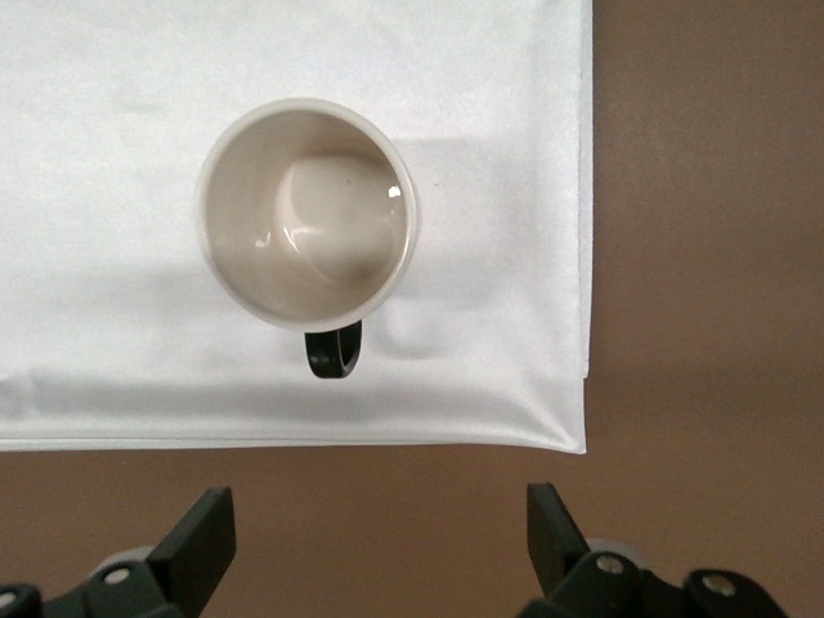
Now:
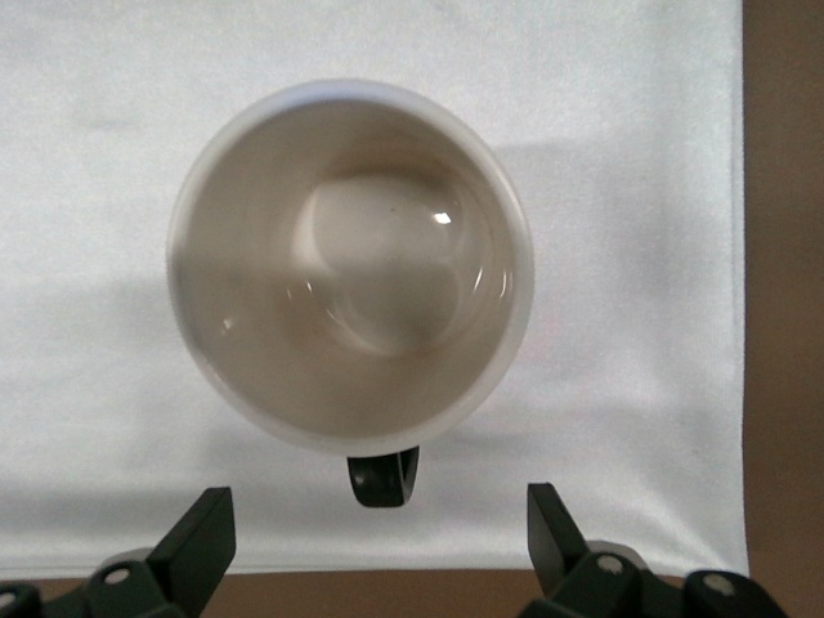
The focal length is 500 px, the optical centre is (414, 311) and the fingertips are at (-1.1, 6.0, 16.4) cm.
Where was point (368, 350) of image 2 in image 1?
[327, 282]
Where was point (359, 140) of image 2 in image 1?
[321, 133]
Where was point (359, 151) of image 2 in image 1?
[322, 139]
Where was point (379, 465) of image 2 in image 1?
[327, 349]
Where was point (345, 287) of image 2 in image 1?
[313, 236]
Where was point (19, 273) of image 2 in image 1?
[68, 218]
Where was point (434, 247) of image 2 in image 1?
[377, 209]
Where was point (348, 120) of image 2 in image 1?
[311, 121]
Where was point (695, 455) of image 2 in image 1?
[552, 362]
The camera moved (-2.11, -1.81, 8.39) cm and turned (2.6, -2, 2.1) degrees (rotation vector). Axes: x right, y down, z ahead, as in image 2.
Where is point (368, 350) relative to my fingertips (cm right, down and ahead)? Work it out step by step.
Same point in image 1: (327, 282)
Lens distortion: small
Without the rotation = (327, 282) rotated by (-2.6, 2, -2.1) degrees = (344, 308)
Shift in y = 308 - 350 = -42 px
Pixels from centre = 308 - 311 = -3 px
Depth = (focal length × move down - pixels from centre × move ahead) / shift = (500 × (-1.81) - (-3) × 8.39) / (-42) = (-905 - (-25.17)) / (-42) = -879.83 / (-42) = 20.9 cm
Right of the camera = (x - centre x) × depth / focal length = (368 - 414) × 20.9 / 500 = -1.9 cm
Down from the camera = (y - centre y) × depth / focal length = (350 - 311) × 20.9 / 500 = 1.6 cm
Offset = (right, down, depth) - fingertips = (-1.9, 1.6, 20.9) - (-1.1, 6.0, 16.4) = (-0.8, -4.4, 4.5) cm
Between the fingers? no
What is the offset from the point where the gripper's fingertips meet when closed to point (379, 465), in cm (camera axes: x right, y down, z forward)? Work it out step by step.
Same point in image 1: (327, 349)
Lens distortion: small
Without the rotation = (327, 349) rotated by (-2.6, 2, -2.1) degrees = (346, 374)
Shift in y = 374 - 465 = -91 px
Pixels from centre = 374 - 311 = 63 px
Depth = (focal length × move down - pixels from centre × move ahead) / shift = (500 × (-1.81) - 63 × 8.39) / (-91) = (-905 - 528.57) / (-91) = -1433.57 / (-91) = 15.8 cm
Right of the camera = (x - centre x) × depth / focal length = (379 - 414) × 15.8 / 500 = -1.1 cm
Down from the camera = (y - centre y) × depth / focal length = (465 - 311) × 15.8 / 500 = 4.9 cm
Offset = (right, down, depth) - fingertips = (-1.1, 4.9, 15.8) - (-1.1, 6.0, 16.4) = (0.0, -1.1, -0.6) cm
Between the fingers? maybe
